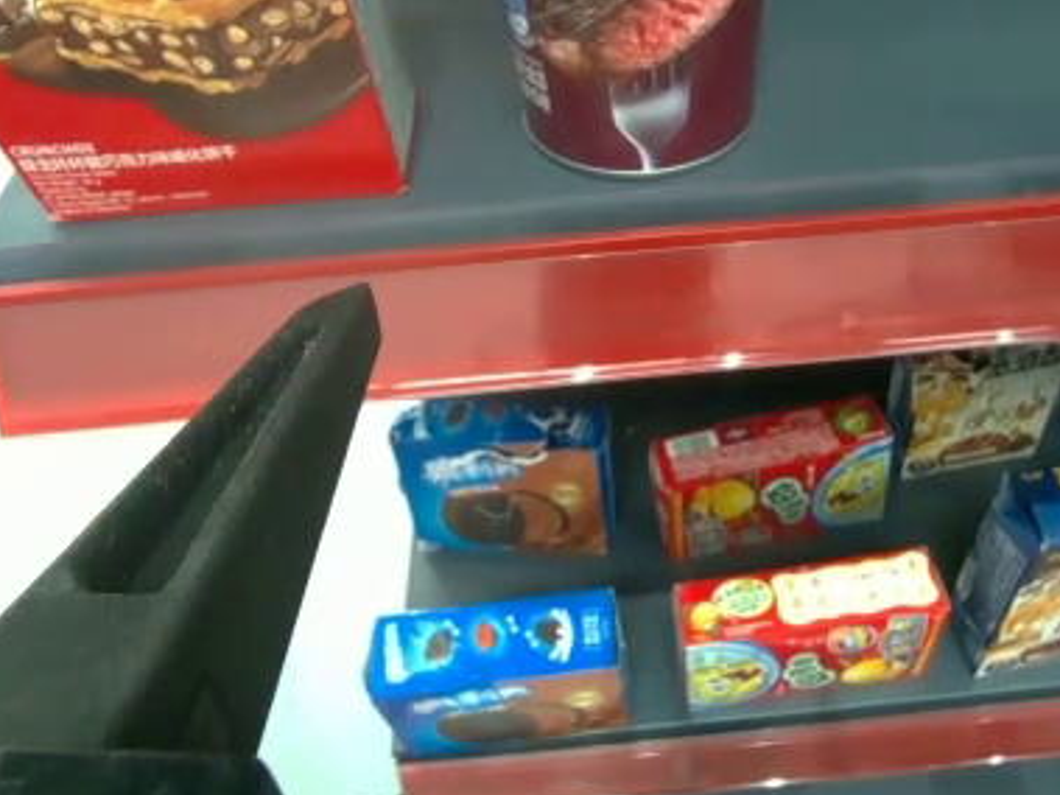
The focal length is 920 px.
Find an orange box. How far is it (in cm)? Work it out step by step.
Location: (792, 631)
Endpoints: (683, 647), (946, 608)
Apparent size = √((946 - 683)² + (647 - 608)²) = 266 px
True size ≈ 13.7 cm
Distance = focal length × true size / apparent size = 920 × 13.7 / 266 = 47.4 cm
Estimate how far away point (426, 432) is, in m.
0.535
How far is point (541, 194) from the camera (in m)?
0.232
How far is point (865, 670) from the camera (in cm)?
50.3
